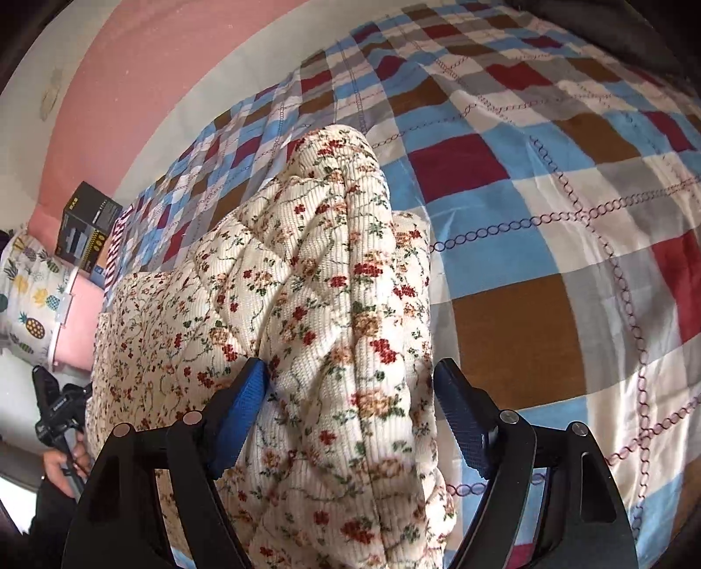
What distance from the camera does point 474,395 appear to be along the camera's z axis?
0.081m

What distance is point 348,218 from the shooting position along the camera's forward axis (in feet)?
0.382

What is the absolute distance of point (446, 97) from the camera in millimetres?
231

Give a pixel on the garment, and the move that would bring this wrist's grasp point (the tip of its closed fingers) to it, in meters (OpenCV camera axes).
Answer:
(315,262), offset (-0.015, -0.050, -0.018)

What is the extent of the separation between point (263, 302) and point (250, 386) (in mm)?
41

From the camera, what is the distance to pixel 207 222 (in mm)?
377

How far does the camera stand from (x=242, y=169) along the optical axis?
1.298 ft

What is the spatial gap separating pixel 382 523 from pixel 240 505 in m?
0.068

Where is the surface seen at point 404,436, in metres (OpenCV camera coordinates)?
(0.019, 0.048, 0.081)

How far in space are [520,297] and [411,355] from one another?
0.264ft

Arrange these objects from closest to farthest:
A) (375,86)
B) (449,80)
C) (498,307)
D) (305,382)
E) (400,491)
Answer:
1. (400,491)
2. (305,382)
3. (498,307)
4. (449,80)
5. (375,86)

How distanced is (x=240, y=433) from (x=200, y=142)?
2.737 feet

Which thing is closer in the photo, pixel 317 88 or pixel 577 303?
pixel 577 303

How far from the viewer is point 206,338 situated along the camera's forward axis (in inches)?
4.86

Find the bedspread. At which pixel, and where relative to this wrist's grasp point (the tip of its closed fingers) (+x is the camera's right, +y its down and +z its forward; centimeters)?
(548,219), offset (13.2, -8.6, 0.9)

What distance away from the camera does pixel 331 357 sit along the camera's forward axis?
93 mm

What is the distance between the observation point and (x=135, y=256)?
0.566m

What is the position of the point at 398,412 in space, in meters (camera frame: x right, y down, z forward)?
(0.017, 0.040, 0.083)

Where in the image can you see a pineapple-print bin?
(25, 297)

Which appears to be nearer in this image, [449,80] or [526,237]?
[526,237]

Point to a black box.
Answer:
(87,227)
